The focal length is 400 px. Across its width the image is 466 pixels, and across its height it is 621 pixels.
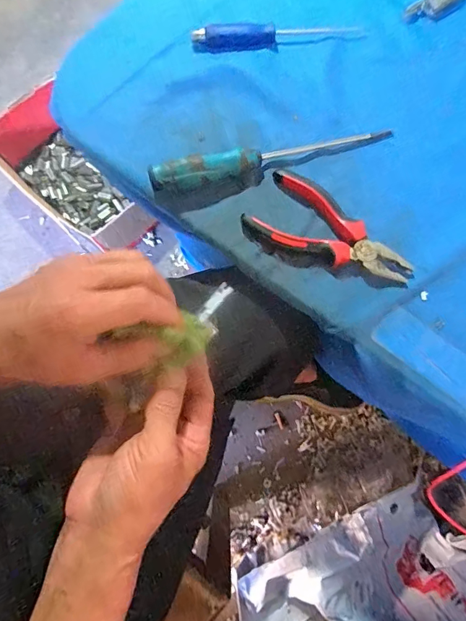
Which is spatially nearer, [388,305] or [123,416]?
[123,416]

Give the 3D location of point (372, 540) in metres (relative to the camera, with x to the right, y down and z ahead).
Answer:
(0.289, 0.473, 0.842)

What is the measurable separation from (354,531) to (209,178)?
0.77 m

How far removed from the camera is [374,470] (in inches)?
35.55

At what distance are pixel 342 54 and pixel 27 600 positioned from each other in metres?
0.56

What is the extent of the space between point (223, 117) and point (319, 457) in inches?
31.11

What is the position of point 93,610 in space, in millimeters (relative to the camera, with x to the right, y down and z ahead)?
(-85, 183, 260)

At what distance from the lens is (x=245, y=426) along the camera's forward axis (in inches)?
38.09

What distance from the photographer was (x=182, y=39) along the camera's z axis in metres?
0.42

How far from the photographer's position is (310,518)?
896mm

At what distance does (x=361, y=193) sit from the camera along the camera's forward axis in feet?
1.29

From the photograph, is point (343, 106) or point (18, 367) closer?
point (18, 367)

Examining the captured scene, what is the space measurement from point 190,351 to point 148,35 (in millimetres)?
361

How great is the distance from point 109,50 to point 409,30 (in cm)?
34.1

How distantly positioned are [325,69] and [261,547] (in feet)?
2.97

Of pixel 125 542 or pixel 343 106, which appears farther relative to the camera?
pixel 343 106

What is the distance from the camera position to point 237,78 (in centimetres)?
41.6

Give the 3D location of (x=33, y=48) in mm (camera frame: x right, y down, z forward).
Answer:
(-595, -784, 1177)

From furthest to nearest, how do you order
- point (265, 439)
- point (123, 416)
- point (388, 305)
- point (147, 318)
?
point (265, 439) → point (388, 305) → point (123, 416) → point (147, 318)

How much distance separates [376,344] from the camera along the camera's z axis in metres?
0.36

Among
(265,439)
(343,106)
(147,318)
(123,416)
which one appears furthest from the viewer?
(265,439)

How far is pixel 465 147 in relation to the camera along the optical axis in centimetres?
40.1

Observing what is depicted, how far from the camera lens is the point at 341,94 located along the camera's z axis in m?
0.41
